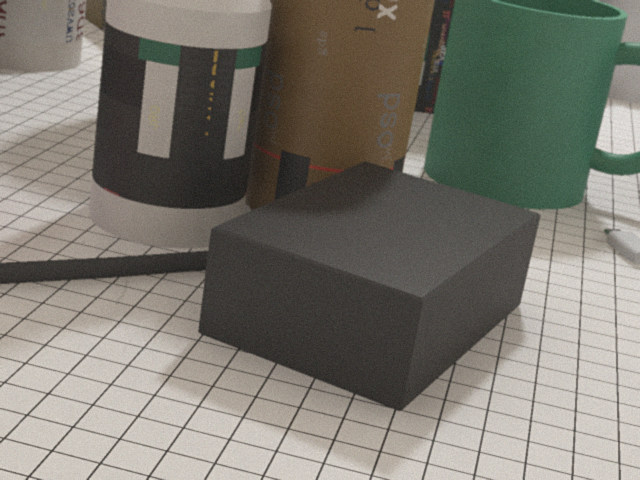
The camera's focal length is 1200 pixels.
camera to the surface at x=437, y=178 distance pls 544 millimetres
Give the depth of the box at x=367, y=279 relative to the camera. 330 millimetres
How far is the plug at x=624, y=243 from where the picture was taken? 486 millimetres
